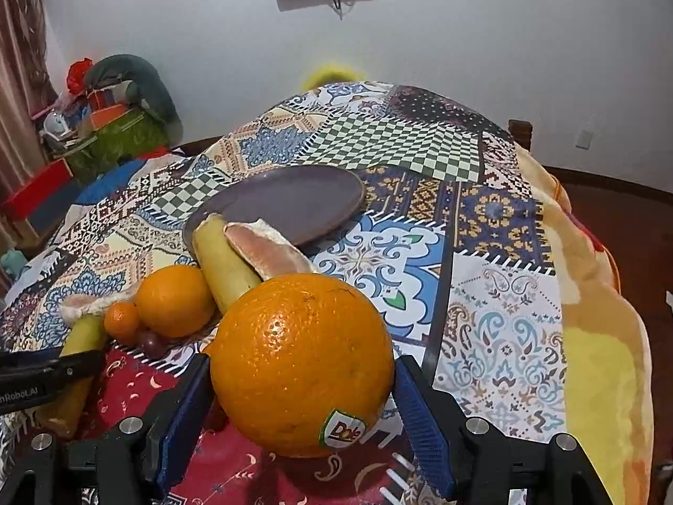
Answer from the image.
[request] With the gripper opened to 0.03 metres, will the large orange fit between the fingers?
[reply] No
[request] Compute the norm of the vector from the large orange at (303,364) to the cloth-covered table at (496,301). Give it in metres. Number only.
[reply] 0.189
